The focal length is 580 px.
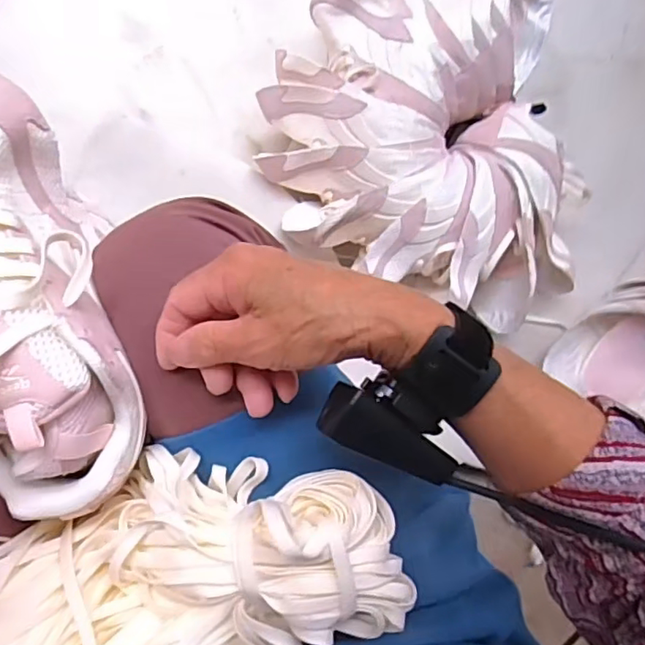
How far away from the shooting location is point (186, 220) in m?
0.350

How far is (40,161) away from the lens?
338 millimetres

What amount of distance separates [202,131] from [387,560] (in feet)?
2.112

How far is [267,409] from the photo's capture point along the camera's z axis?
0.308m

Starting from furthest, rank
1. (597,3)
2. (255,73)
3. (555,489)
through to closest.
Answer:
(597,3), (255,73), (555,489)

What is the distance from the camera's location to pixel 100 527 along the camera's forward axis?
34.4 centimetres

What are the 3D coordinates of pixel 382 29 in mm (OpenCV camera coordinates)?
(67, -335, 668)

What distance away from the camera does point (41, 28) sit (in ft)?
2.399

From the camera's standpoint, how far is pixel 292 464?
33.9 cm

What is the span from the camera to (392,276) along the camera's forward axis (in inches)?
26.81

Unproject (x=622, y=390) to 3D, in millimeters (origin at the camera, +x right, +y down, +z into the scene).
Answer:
(386, 87, 764)

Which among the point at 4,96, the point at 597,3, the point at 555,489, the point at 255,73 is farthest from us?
the point at 597,3

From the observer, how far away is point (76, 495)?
1.030 feet

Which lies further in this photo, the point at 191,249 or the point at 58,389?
the point at 191,249

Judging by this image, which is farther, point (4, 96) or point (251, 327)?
point (4, 96)

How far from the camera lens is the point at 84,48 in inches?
29.57

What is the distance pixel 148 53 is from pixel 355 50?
299 mm

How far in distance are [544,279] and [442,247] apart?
7.00 inches

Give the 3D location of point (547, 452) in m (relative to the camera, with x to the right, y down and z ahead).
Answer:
(0.105, 0.061, 0.275)

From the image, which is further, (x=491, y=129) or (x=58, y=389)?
(x=491, y=129)

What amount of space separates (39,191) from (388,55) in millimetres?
474

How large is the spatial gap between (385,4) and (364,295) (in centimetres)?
53.2

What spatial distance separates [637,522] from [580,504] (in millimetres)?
24
